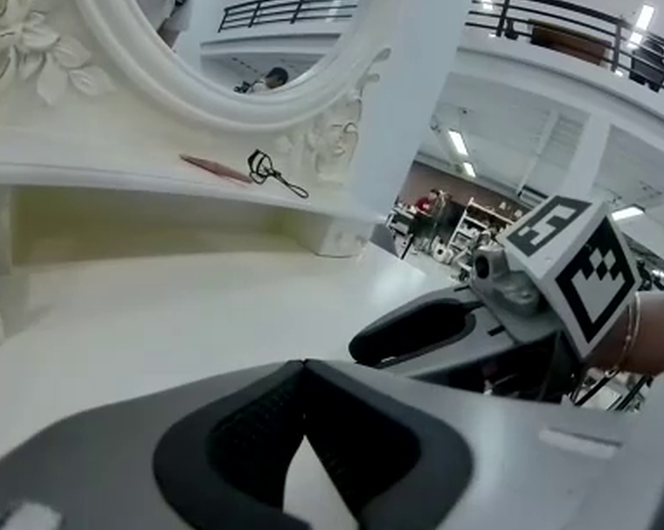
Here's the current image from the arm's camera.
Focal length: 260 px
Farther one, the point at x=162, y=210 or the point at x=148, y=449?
the point at x=162, y=210
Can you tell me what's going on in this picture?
A gripper hovers over a white vanity table with a mirror and a few small items on its shelf, while a second gripper with patterned markers is held nearby in a large indoor space.
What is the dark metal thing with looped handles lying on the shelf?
An eyelash curler
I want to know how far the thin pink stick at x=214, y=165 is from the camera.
about 0.246 m
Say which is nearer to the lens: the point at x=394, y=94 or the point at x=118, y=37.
the point at x=118, y=37
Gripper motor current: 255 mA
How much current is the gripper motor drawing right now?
The gripper motor is drawing 255 mA.
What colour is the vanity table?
The table is white.
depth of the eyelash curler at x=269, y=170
about 0.332 m
